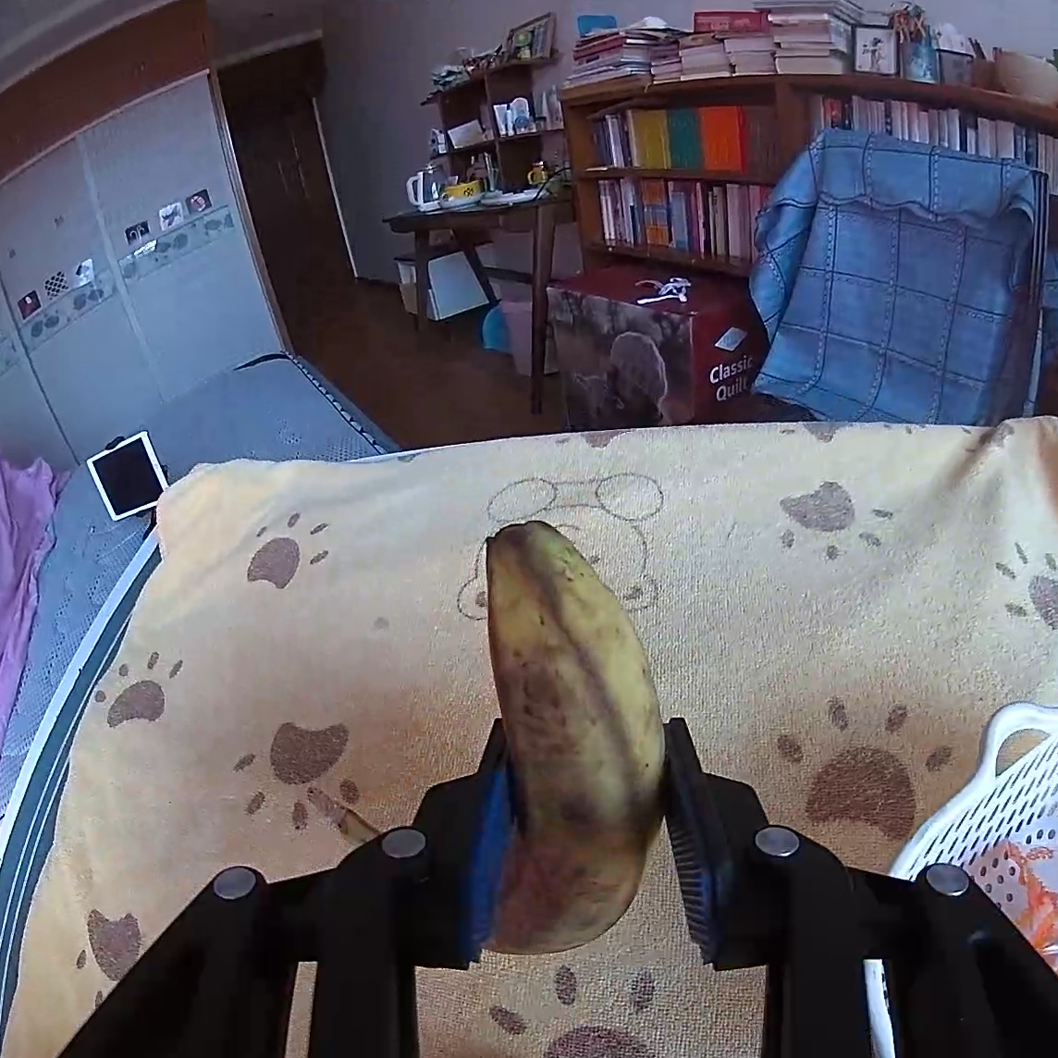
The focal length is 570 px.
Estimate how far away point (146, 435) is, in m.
0.89
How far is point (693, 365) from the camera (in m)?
1.17
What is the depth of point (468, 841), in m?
0.08
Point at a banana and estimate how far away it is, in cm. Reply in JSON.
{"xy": [573, 729], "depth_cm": 9.9}
